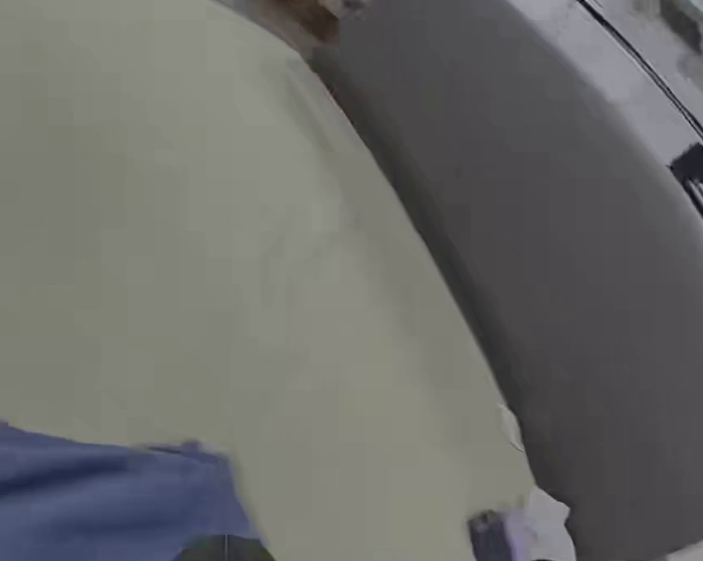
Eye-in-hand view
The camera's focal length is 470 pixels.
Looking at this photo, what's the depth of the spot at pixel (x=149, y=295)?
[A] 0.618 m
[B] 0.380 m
[B]
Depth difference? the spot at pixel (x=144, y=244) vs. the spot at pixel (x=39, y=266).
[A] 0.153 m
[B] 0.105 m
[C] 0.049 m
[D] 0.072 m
[B]
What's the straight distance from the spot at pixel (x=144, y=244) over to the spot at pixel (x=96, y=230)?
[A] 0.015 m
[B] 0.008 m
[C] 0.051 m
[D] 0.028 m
[C]
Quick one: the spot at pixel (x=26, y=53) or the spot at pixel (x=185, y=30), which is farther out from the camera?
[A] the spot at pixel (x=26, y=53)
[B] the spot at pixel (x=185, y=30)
[B]
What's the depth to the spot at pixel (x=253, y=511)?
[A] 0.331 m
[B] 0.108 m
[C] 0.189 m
[A]
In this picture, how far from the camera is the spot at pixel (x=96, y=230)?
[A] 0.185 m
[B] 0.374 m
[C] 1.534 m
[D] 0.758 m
[B]
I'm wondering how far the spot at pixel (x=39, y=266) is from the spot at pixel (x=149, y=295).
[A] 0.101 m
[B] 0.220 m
[A]
